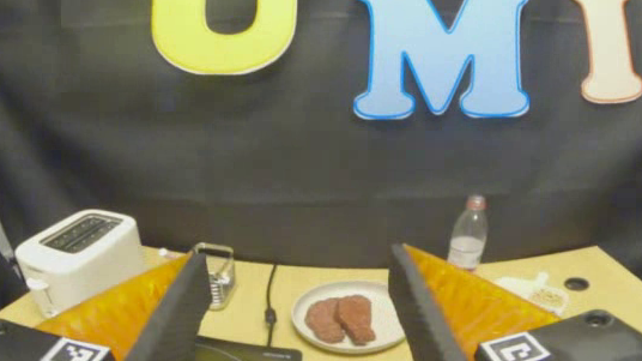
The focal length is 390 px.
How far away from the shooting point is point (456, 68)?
0.68 meters

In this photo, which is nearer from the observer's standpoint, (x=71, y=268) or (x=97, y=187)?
(x=71, y=268)

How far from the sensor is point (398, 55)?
0.68 meters

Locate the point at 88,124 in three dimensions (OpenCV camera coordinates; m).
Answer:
(-0.512, -0.114, 0.726)

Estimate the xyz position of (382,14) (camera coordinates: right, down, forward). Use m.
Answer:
(0.122, -0.343, 0.645)

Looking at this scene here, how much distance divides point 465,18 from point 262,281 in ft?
2.36

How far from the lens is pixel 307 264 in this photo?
858 mm

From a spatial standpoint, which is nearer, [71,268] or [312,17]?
[71,268]

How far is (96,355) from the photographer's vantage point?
74mm

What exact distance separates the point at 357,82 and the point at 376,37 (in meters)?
0.10

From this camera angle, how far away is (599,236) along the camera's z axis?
30.97 inches

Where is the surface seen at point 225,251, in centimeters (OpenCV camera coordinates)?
(-17.9, 16.3, 72.3)

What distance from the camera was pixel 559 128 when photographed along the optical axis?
0.71 meters

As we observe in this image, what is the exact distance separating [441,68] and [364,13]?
0.629 ft

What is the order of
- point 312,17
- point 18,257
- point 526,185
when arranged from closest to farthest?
point 18,257 → point 312,17 → point 526,185

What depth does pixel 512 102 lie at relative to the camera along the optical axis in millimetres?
698

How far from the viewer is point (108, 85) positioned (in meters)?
0.69

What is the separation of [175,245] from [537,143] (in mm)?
834

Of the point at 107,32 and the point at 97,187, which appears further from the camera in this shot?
the point at 97,187

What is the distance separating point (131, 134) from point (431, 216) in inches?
26.31

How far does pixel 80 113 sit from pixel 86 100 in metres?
0.04

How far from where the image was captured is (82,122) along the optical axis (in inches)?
28.53

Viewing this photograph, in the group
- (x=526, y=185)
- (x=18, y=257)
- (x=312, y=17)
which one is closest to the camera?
(x=18, y=257)
